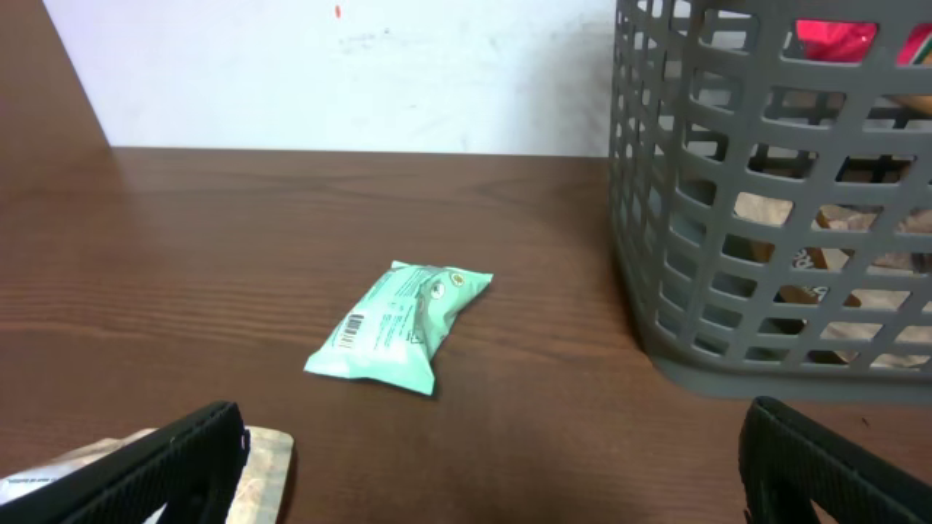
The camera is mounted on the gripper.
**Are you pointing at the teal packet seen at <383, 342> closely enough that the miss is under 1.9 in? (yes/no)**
no

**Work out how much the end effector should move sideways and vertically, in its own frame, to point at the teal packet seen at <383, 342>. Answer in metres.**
0.052 left and 0.101 down

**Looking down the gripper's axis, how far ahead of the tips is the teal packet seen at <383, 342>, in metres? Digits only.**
0.170

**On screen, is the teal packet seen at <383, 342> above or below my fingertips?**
above

